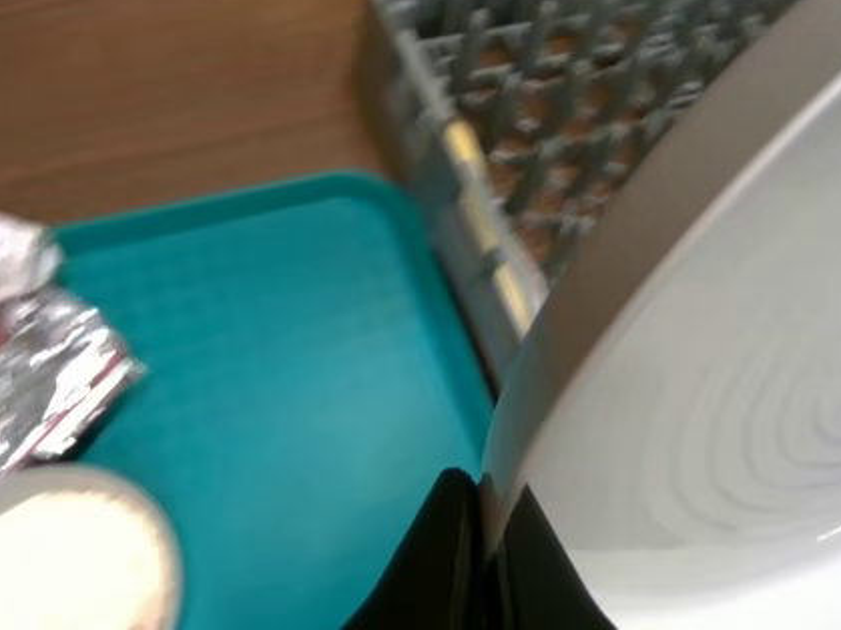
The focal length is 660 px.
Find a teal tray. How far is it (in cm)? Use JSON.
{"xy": [308, 406], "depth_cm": 38.9}
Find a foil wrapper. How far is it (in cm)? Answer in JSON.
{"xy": [13, 418], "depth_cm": 31.5}
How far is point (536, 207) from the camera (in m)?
0.476
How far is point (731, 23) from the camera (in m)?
0.574
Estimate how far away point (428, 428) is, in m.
0.400
